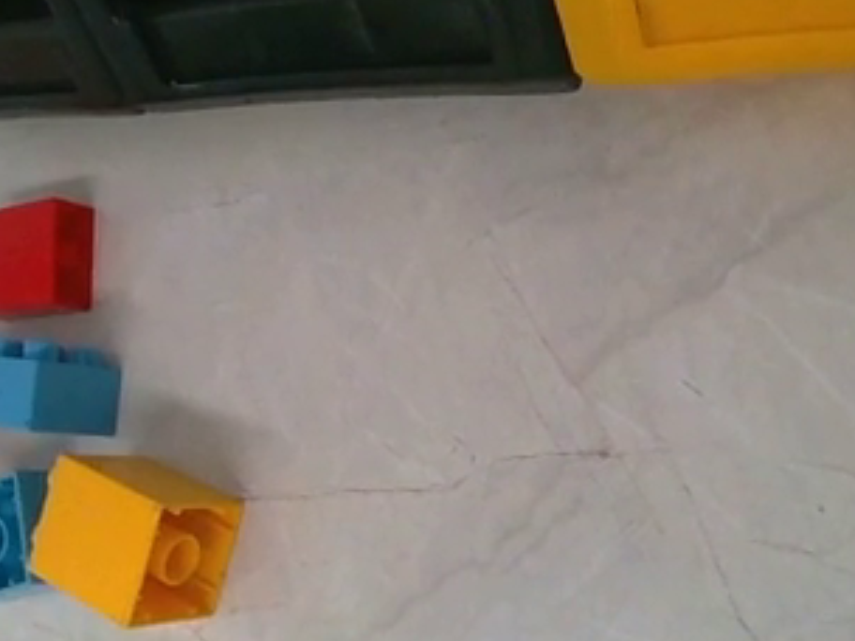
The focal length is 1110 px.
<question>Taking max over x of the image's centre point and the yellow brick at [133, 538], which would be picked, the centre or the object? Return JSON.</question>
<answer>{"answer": "the centre"}</answer>
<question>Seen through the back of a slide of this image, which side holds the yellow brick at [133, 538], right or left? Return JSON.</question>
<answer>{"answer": "right"}</answer>
